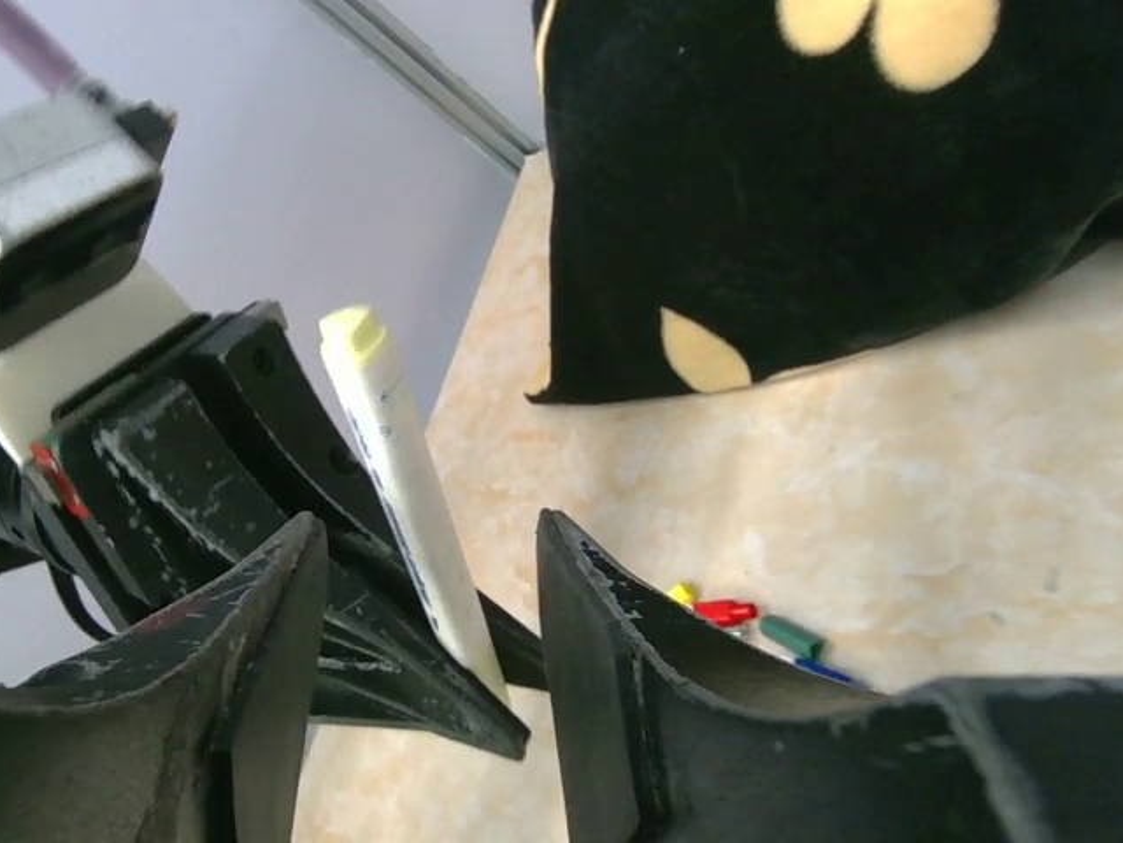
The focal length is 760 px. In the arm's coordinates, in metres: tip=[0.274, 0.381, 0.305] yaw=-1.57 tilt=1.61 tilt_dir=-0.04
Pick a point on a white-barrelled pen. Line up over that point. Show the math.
White-barrelled pen: at (357, 350)
Spot straight below the gripper: (990, 824)
Offset right in the picture ≈ 0.017 m, after correcting for the viewing angle (in raw pixels, the point is left of the landing spot)
Offset up in the picture ≈ 0.013 m
Picture right, in the arm's axes = (cos(yaw), sin(yaw)) = (cos(-1.57), sin(-1.57)) = (0.001, -1.000)
Picture up, in the arm's axes = (-sin(yaw), cos(yaw)) = (1.000, 0.001)
Move = offset right × picture right + offset up × picture up = 0.017 × (0.001, -1.000) + 0.013 × (1.000, 0.001) = (0.013, -0.017) m
Goal = tip + move = (0.274, 0.381) + (0.013, -0.017) = (0.287, 0.364) m
Length of the move = √(0.013² + (-0.017)²) = 0.021 m
Lined up before moving (within 0.02 m)? 0.021 ≥ 0.02, so no
